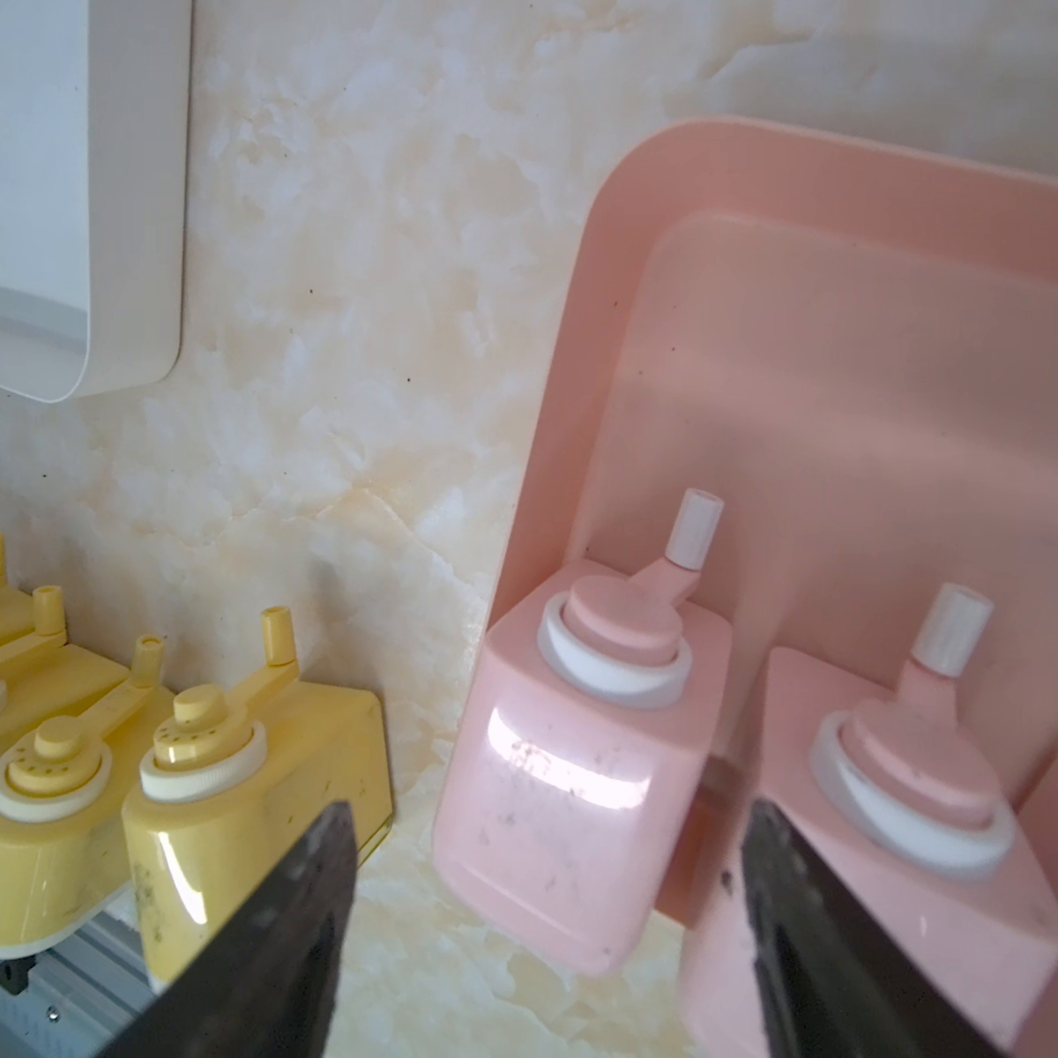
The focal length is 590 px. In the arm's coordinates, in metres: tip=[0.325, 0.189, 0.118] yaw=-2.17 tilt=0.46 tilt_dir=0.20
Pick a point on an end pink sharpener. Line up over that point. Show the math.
End pink sharpener: at (599, 677)
Spot straight below the gripper: (597, 756)
Gap right in the image ≈ -0.001 m
Gap up in the image ≈ 0.014 m
Image right, in the arm's axes = (cos(yaw), sin(yaw)) = (cos(-2.17), sin(-2.17)) = (-0.564, -0.826)
Image up, in the arm's axes = (-sin(yaw), cos(yaw)) = (0.826, -0.564)
Move = gap right × image right + gap up × image up = -0.001 × (-0.564, -0.826) + 0.014 × (0.826, -0.564) = (0.012, -0.007) m
New position = tip + move = (0.325, 0.189) + (0.012, -0.007) = (0.337, 0.182) m
Distance to move = √(0.012² + (-0.007)²) = 0.014 m
Lined up already (within 0.02 m)? 0.014 < 0.02, so yes
